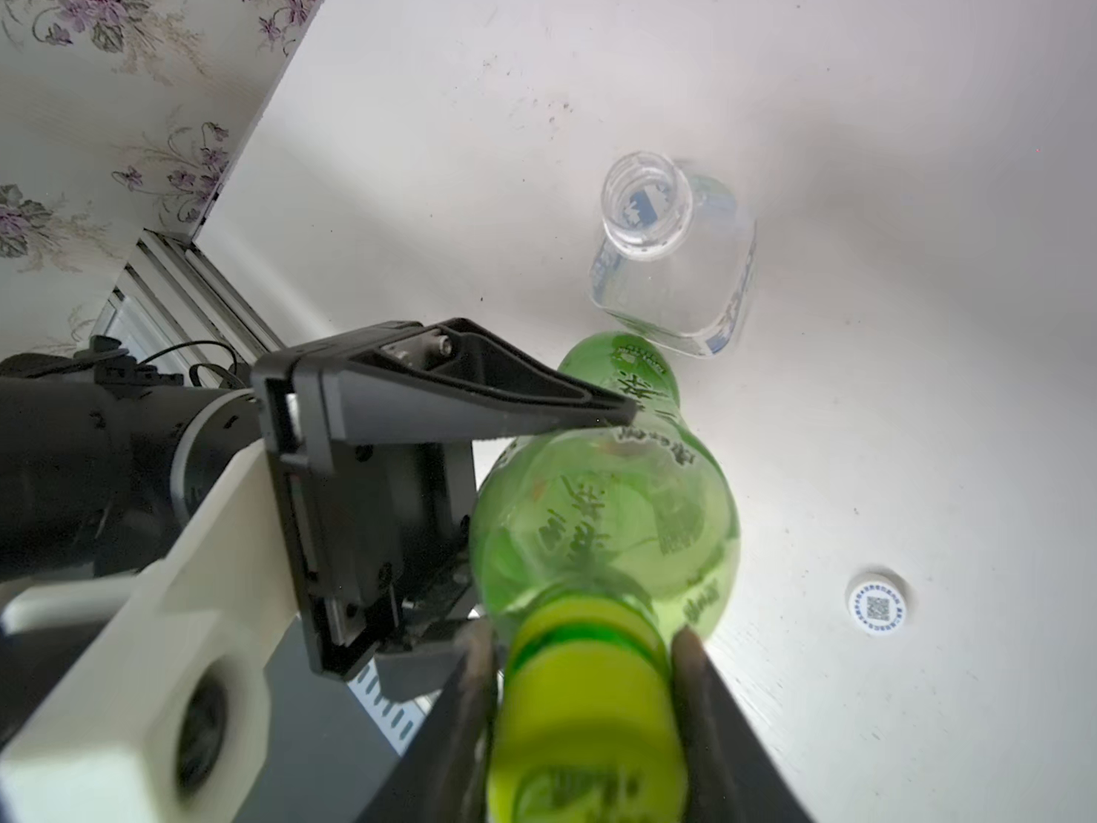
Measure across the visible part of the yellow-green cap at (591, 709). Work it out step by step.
Actual span ≈ 2.6 cm
Endpoints: (500, 709), (672, 709)
Span in pixels = 672 - 500 = 172 px
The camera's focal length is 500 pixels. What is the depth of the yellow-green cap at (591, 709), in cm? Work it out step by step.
Depth = focal length * actual span / span in pixels = 500 * 2.6 / 172 = 7.6 cm
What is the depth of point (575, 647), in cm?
7.8
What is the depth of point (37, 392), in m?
0.143
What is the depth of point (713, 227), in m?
0.195
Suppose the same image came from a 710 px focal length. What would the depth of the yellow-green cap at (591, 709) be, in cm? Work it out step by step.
Depth = focal length * actual span / span in pixels = 710 * 2.6 / 172 = 10.7 cm
